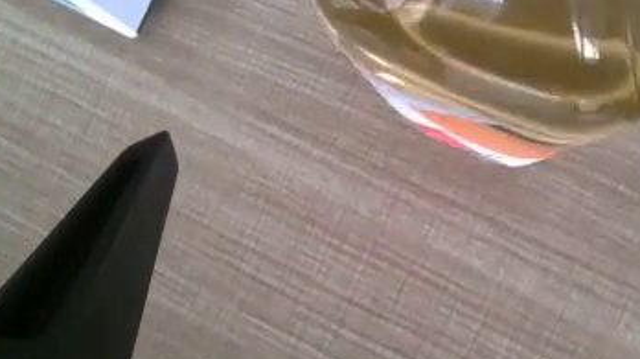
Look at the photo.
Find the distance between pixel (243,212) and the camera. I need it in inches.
~9 inches
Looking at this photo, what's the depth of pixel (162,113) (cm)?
~24 centimetres
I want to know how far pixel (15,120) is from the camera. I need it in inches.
~10 inches
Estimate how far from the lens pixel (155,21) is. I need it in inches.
~10 inches
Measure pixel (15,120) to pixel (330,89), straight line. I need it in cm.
~13 centimetres
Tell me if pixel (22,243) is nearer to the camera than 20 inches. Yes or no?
Yes
